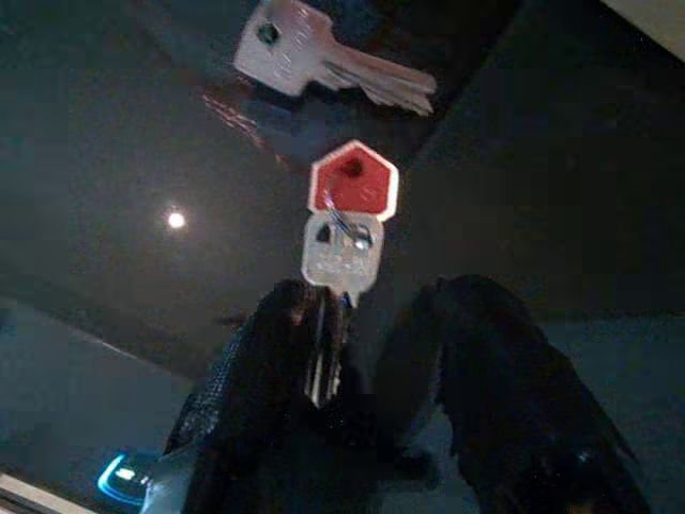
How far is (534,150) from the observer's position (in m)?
0.12

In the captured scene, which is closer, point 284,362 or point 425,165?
point 284,362

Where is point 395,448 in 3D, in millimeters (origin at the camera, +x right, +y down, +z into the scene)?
(14, 54, 118)

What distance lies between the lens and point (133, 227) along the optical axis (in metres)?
0.13

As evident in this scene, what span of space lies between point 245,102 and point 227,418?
9.4 cm

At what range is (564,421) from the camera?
62 millimetres

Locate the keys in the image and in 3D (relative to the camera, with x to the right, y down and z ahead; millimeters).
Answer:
[350,220], at (2, -8, 110)

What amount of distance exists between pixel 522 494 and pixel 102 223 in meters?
0.12

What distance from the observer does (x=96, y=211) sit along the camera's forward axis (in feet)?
0.42

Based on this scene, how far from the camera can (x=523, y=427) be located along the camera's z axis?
0.06 metres

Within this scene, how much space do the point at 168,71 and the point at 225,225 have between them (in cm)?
4.9

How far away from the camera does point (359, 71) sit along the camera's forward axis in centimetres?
11.9

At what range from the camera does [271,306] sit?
0.09 meters

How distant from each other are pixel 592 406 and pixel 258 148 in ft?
0.34

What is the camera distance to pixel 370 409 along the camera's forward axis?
118mm

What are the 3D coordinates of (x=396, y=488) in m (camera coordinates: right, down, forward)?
(0.015, 0.065, 0.119)

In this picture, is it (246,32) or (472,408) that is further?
(246,32)
